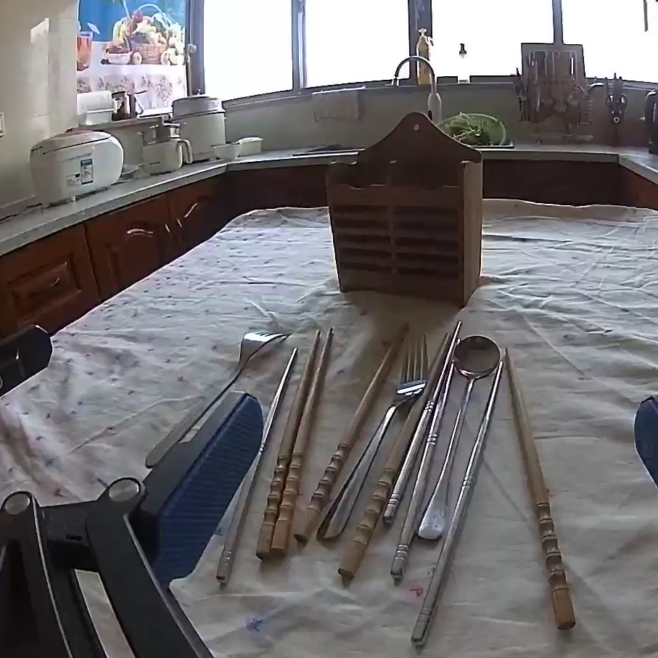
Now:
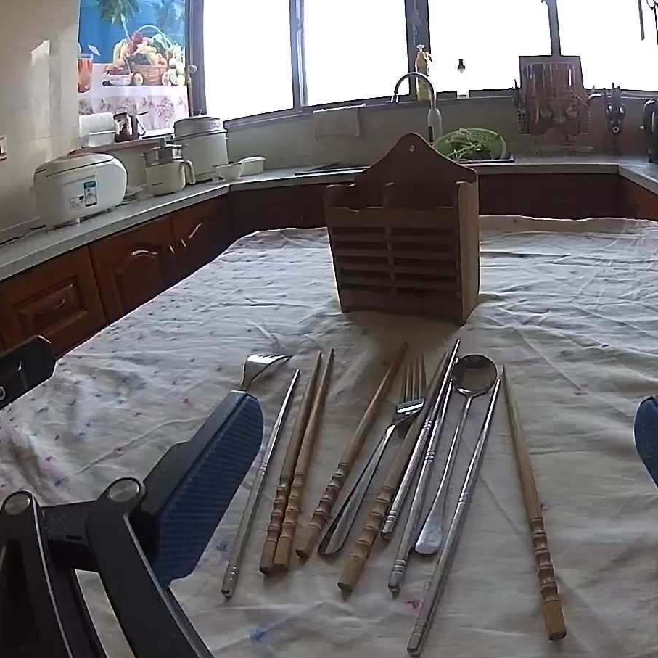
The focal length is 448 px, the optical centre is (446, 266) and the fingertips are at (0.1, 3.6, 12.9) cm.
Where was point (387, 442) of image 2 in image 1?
[388, 423]
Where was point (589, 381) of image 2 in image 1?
[593, 366]
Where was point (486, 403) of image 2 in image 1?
[488, 386]
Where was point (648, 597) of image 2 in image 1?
[657, 586]
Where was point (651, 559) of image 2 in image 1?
out of view
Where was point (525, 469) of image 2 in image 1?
[530, 454]
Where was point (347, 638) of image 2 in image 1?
[349, 627]
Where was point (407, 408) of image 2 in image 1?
[408, 389]
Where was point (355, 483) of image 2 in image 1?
[355, 465]
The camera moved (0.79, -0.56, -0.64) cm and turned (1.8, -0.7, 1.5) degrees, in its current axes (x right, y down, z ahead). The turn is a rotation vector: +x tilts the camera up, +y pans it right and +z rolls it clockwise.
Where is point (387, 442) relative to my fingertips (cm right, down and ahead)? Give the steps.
Same point in image 1: (388, 423)
Lens distortion: too large to triangulate
Depth by eye ~ 27.2 cm
Right of the camera ~ -3.8 cm
Down from the camera ~ 11.3 cm
From the fingertips = (right, down, depth) - fingertips = (-3.8, 11.3, 27.2) - (0.1, 3.6, 12.9) = (-3.9, 7.7, 14.3) cm
Between the fingers? no
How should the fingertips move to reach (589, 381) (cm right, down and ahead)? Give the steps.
Same point in image 1: (593, 366)
Lens distortion: small
With the camera's turn undone = (593, 366) rotated by (-1.8, 0.7, -1.5) degrees = (603, 377)
Parallax in x = 603 - 589 = 14 px
Pixels from centre = 603 - 446 = 157 px
Depth = (focal length * move right - pixels from centre * move ahead) / parallax = (448 * 0.79 - 157 * (-0.64)) / 14 = (353.92 - (-100.48)) / 14 = 454.4 / 14 = 32.5 cm
Right of the camera ~ 11.0 cm
Down from the camera ~ 8.8 cm
From the fingertips = (right, down, depth) - fingertips = (11.0, 8.8, 32.5) - (0.1, 3.6, 12.9) = (10.9, 5.2, 19.6) cm
Between the fingers? no
